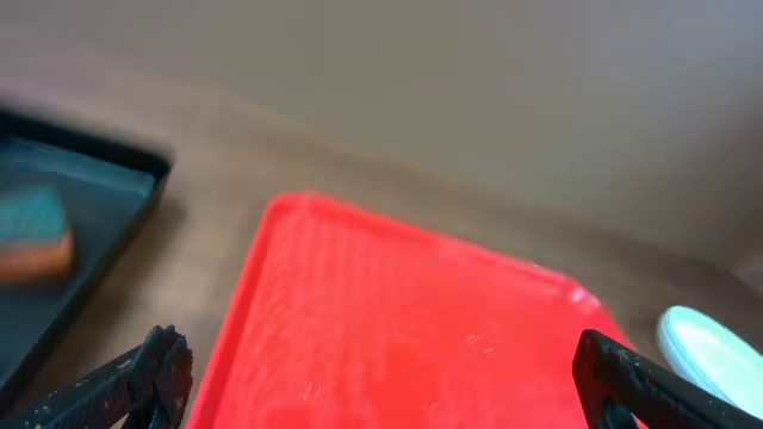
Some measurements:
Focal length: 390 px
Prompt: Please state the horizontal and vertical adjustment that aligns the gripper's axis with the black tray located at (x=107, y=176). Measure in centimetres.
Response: The sideways and vertical offset from the gripper's axis to the black tray located at (x=107, y=176) is 23.2 centimetres left and 4.1 centimetres down.

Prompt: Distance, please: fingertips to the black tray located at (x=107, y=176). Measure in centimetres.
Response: The fingertips are 33.2 centimetres from the black tray located at (x=107, y=176).

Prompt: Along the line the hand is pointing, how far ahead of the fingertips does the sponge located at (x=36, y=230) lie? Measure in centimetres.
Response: About 13.0 centimetres.

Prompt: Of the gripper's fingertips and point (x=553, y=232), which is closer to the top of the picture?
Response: Point (x=553, y=232) is nearer the top of the picture than the gripper's fingertips.

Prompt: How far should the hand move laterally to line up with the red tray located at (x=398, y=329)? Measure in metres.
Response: It's 0.015 metres right.

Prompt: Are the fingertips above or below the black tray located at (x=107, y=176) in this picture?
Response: The fingertips appear below the black tray located at (x=107, y=176) in the picture.

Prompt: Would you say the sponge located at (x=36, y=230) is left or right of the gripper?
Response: Left, I think.

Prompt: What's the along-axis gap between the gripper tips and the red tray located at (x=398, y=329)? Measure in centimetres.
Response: 18.0 centimetres along the approach axis.

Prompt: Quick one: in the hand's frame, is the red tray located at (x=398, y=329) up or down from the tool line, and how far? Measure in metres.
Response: In the gripper's frame, the vertical correction needed to align with the red tray located at (x=398, y=329) is 0.157 metres down.

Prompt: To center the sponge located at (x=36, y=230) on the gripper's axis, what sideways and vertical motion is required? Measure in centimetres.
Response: In the gripper frame, pointing the fingers straight at the sponge located at (x=36, y=230) calls for a shift of 20.5 centimetres left and 3.6 centimetres down.

